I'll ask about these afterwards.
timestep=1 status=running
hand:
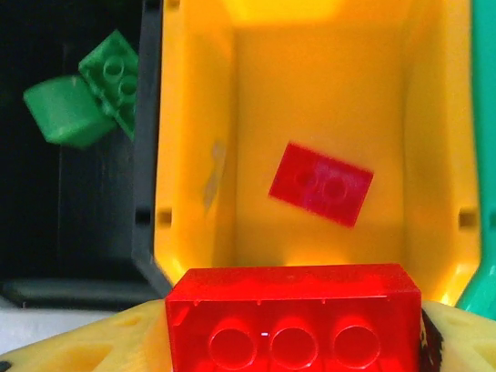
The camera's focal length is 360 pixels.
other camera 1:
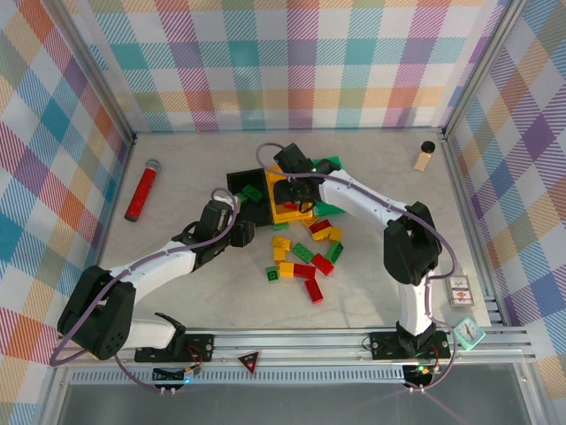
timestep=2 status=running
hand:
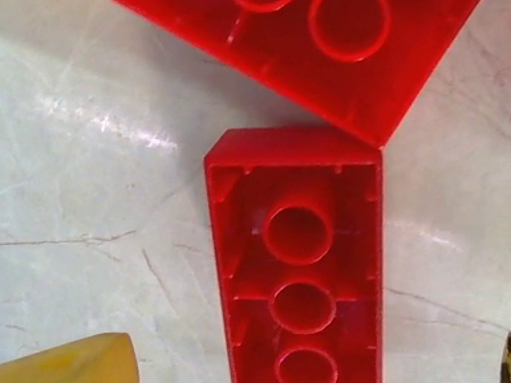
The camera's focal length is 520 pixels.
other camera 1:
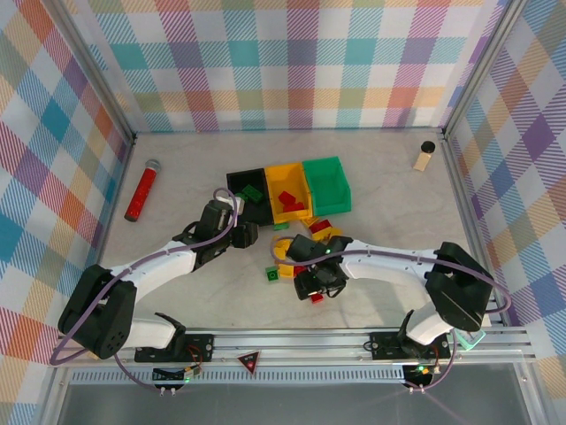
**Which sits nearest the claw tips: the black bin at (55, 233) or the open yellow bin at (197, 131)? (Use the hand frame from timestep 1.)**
open yellow bin

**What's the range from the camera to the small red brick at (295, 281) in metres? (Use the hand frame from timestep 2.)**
0.102

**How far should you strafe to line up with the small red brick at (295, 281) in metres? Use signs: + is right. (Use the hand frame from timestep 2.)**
-0.004

